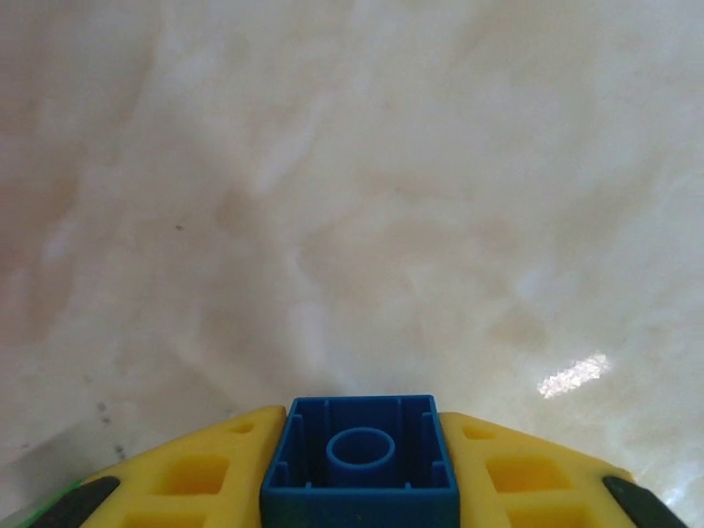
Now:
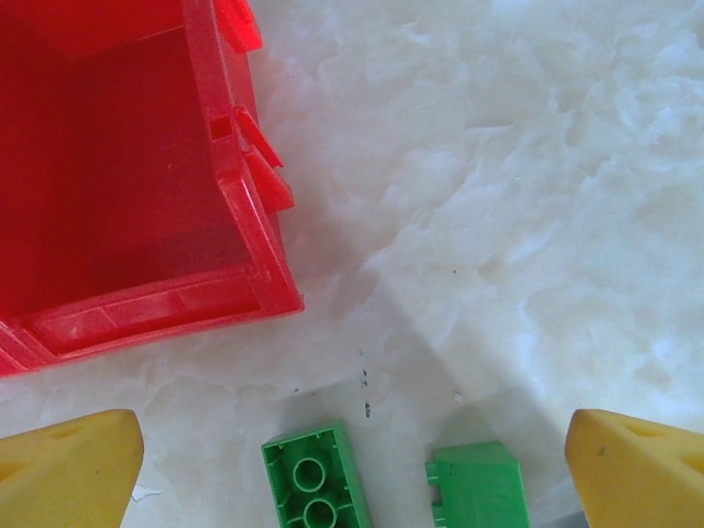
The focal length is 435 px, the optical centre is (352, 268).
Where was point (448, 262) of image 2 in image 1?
[164, 214]
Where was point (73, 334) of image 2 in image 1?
out of view
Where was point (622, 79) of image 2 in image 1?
out of view
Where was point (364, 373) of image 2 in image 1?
[101, 407]
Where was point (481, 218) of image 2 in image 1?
[196, 122]
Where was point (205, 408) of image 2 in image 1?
out of view
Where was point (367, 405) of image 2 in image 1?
[119, 448]
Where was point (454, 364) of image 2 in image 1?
[216, 372]
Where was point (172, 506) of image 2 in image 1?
out of view
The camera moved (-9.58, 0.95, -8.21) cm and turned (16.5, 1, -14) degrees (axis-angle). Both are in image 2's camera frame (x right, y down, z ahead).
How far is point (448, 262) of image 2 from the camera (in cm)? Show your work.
In image 1: (164, 214)
Lens distortion: small
Without the rotation = (164, 214) rotated by (-16.5, -1, 14) degrees = (160, 294)
Parallax in x = 160 - 448 = -288 px
Pixels from centre = 160 - 352 = -192 px
Depth = (focal length * move right - pixels from centre * move ahead) / parallax = (435 * (-9.58) - (-192) * (-8.21)) / (-288) = (-4167.3 - 1576.32) / (-288) = -5743.62 / (-288) = 19.9 cm
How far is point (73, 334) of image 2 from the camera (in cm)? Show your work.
In image 1: out of view, so can't triangulate
Estimated depth ≈ 17.4 cm
